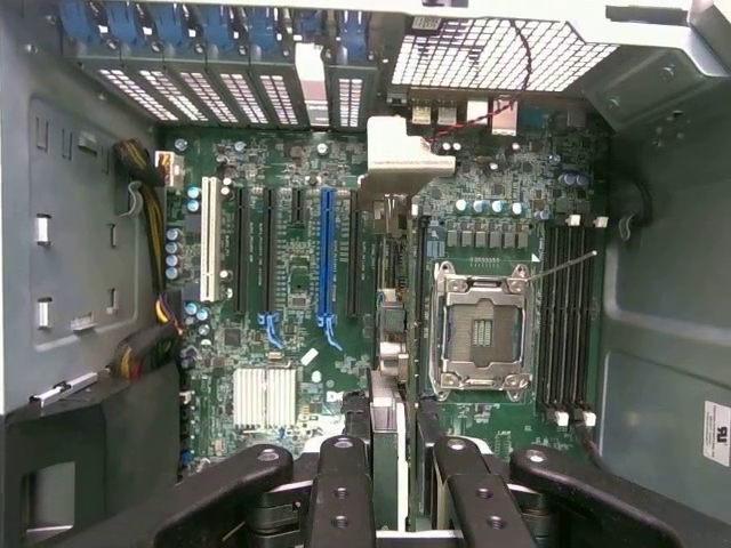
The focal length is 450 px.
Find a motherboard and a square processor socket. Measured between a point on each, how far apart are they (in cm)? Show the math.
Motherboard: at (292, 284), depth ≈ 32.3 cm
Square processor socket: at (481, 313), depth ≈ 32.7 cm
Gap in the image plane ≈ 13.8 cm
Depth gap = 32.7 − 32.3 = 0.4 cm
Distance = √(gap in the image plane² + depth gap²) = √(13.8² + 0.4²) = 13.8 cm
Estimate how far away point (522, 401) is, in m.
0.334
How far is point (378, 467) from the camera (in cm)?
12.4
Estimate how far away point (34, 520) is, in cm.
20.2
